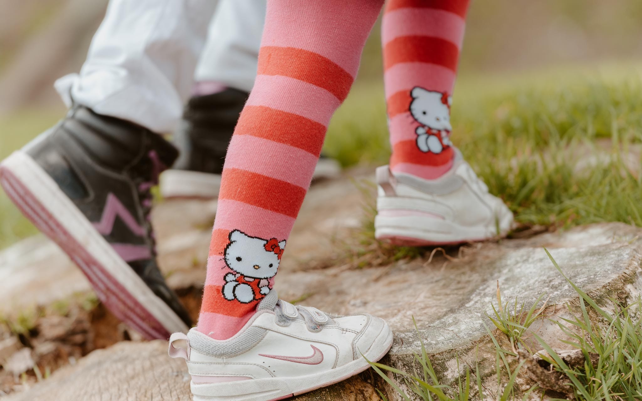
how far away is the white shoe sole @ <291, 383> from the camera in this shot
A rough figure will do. 54 cm
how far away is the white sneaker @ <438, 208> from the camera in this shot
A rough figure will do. 68 cm
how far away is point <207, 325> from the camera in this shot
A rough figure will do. 54 cm
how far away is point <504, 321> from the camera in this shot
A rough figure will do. 54 cm
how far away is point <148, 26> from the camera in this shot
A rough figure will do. 72 cm
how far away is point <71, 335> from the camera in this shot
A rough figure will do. 81 cm
